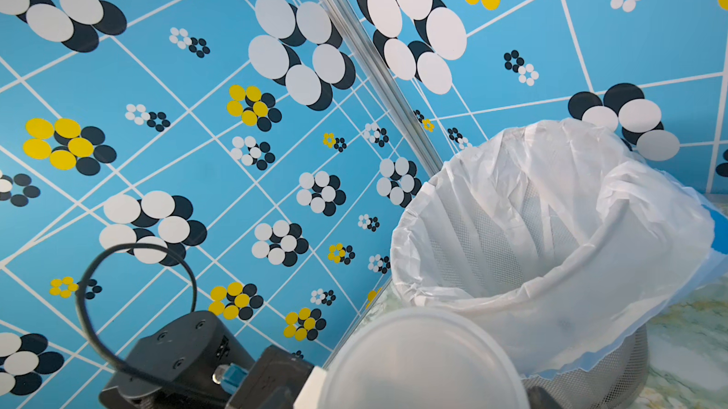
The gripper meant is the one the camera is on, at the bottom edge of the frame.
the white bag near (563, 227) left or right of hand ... right
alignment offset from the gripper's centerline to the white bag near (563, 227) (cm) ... 20.7 to the right and 8.9 down
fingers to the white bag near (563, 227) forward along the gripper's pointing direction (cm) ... 29.8
